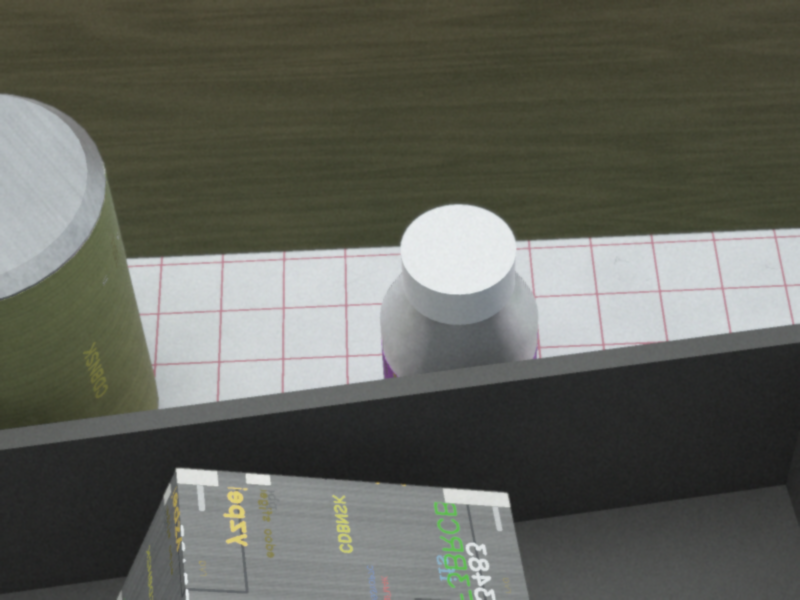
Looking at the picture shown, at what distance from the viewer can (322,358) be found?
0.567 meters

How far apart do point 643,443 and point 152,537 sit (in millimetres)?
141

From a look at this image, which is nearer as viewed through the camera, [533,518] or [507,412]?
[507,412]

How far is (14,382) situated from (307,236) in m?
0.659

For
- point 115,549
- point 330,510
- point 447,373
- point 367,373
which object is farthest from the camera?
point 367,373

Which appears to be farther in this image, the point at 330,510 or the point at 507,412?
the point at 507,412

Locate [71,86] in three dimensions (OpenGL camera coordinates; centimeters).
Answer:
(-18.5, 12.0, -102.1)

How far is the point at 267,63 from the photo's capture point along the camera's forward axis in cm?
101.1

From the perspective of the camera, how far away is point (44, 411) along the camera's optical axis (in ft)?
1.612

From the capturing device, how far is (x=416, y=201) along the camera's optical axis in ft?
3.636

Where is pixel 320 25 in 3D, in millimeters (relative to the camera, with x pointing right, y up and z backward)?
(-43, 150, -990)

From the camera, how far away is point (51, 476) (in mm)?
473

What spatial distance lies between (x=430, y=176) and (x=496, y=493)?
64.2cm

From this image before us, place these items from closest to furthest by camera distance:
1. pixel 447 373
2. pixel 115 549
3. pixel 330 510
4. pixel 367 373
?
pixel 330 510 → pixel 447 373 → pixel 115 549 → pixel 367 373

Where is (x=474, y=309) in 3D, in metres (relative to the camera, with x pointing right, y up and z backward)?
(0.019, -0.002, -0.469)

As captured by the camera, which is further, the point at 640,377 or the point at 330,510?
the point at 640,377

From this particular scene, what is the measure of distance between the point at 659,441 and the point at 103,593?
0.535 feet

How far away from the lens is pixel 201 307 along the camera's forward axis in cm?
58.1

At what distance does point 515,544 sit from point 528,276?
0.149 meters

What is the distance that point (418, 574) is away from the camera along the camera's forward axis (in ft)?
1.432

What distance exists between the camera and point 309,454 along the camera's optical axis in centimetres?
48.2

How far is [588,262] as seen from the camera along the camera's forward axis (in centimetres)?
58.7

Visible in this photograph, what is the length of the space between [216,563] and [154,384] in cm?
13.5
